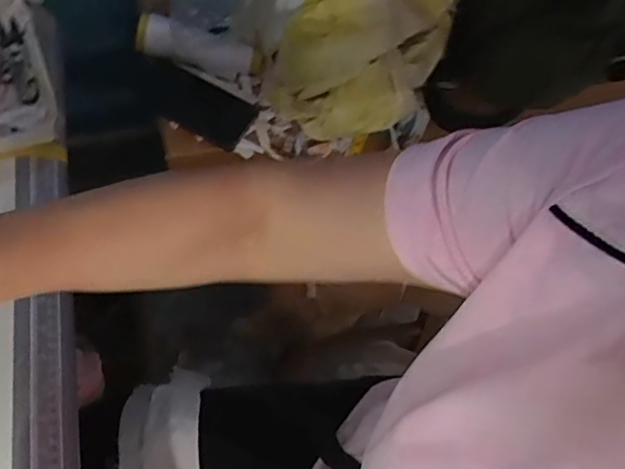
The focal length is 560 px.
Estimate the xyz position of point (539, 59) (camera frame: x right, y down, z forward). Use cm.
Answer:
(26.5, -20.8, 74.1)

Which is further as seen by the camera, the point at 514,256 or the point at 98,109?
the point at 98,109

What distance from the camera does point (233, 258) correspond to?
36.7cm

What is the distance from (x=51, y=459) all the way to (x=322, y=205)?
0.289 meters

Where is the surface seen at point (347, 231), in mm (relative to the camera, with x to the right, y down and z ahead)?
(20, -1, 364)

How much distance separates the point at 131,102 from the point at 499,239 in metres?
0.873

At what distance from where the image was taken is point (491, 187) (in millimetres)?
285

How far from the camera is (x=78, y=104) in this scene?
98.3cm

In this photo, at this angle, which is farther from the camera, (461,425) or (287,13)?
(287,13)

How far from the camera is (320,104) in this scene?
2.343 ft

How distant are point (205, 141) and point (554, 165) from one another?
535 millimetres

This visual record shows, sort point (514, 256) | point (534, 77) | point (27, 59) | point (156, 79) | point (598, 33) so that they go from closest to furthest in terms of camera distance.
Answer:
point (514, 256)
point (27, 59)
point (598, 33)
point (534, 77)
point (156, 79)

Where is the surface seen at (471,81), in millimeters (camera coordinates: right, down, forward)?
(200, -197, 788)

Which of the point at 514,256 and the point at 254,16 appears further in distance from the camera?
the point at 254,16

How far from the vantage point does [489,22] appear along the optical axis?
0.732m

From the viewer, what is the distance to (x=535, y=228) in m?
0.260

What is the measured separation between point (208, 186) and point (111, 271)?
84 millimetres

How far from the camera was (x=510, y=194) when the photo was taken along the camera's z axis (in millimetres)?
278

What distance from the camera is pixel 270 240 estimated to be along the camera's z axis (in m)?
0.363

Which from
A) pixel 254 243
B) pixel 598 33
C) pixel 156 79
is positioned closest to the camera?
pixel 254 243

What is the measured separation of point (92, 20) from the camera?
87.5 centimetres

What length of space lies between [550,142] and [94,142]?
3.083ft

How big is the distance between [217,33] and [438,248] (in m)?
0.550
